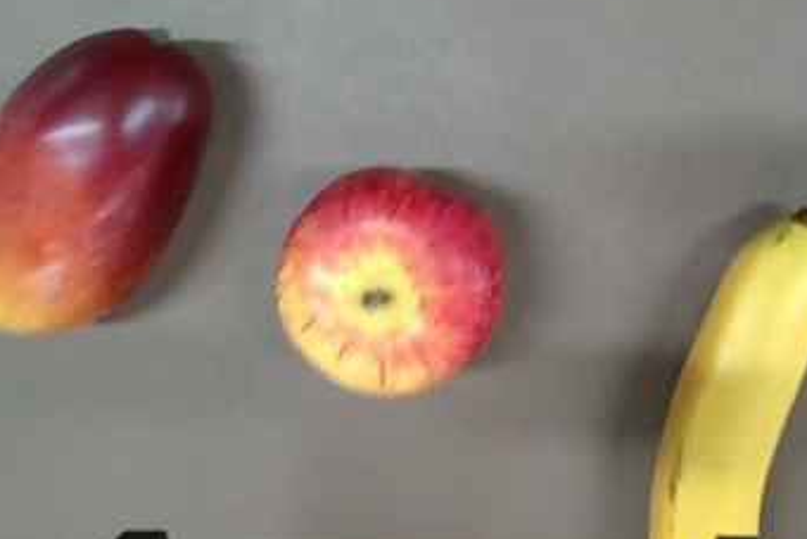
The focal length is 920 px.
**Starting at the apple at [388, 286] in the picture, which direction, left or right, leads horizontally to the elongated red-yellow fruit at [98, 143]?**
Left.

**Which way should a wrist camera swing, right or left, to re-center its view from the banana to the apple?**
Left.

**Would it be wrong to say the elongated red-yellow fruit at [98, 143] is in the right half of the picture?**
Yes.

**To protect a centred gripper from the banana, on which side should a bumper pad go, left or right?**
Right.

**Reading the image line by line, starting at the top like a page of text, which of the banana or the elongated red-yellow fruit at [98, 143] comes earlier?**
The elongated red-yellow fruit.

